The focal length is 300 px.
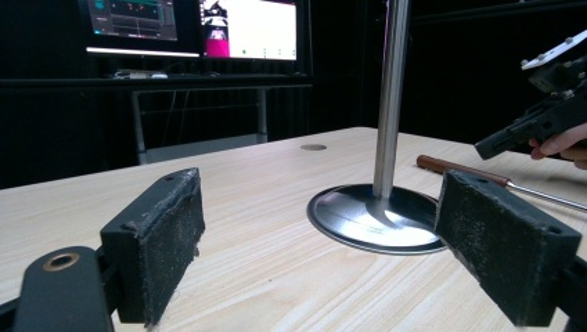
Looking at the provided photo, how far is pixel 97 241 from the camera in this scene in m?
0.253

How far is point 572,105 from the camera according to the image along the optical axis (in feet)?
1.076

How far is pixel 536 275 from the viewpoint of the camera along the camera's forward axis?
0.215 feet

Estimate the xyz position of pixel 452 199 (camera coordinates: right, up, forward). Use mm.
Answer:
(50, -11, 94)

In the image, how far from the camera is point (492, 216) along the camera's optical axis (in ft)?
0.256

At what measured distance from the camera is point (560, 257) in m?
0.064

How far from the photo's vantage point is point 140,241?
0.065 m

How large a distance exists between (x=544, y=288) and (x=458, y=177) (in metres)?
0.035

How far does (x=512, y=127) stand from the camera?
0.368m

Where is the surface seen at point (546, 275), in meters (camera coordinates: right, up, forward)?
(0.055, -0.024, 0.065)

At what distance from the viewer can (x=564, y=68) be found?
0.328 meters

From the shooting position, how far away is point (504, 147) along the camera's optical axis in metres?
0.371

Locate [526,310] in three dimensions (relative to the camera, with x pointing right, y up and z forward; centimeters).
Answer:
(5.3, -3.3, 6.8)
